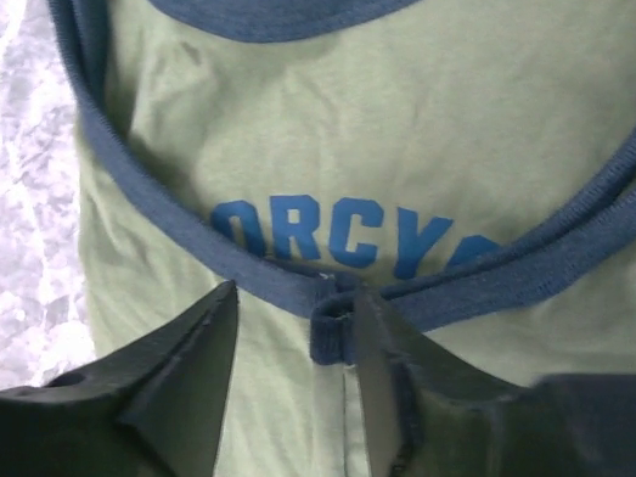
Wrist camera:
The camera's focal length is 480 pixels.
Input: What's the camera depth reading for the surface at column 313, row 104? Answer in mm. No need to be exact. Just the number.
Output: 176
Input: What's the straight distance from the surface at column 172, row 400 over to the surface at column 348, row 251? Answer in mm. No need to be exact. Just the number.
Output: 108
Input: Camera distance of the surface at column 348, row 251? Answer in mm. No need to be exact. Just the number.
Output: 181
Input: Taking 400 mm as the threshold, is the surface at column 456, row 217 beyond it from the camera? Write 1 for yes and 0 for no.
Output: 0
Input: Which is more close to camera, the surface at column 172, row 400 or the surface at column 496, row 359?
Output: surface at column 172, row 400
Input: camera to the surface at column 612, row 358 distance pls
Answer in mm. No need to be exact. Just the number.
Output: 156
